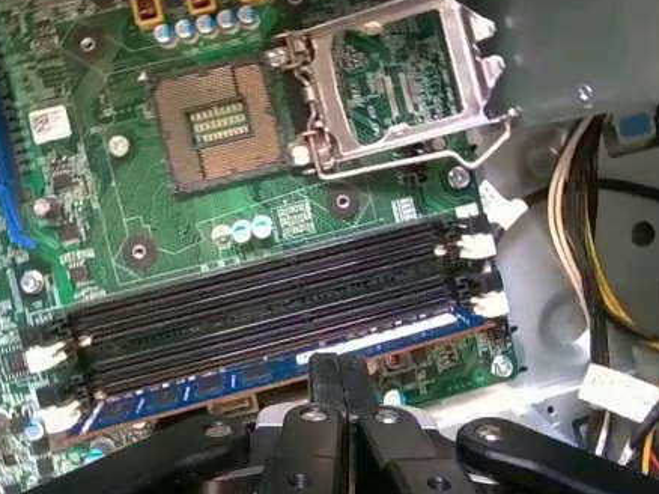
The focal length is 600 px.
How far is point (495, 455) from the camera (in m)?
0.10
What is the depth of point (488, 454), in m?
0.10
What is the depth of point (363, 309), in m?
0.21
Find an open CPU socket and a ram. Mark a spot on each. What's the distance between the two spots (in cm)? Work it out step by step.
Open CPU socket: at (208, 122), depth ≈ 21.1 cm
Ram: at (188, 393), depth ≈ 19.3 cm
Offset in the image plane ≈ 9.0 cm
Depth offset = 21.1 - 19.3 = 1.8 cm
Total distance = √(offset in the image plane² + depth offset²) = √(9.0² + 1.8²) = 9.2 cm
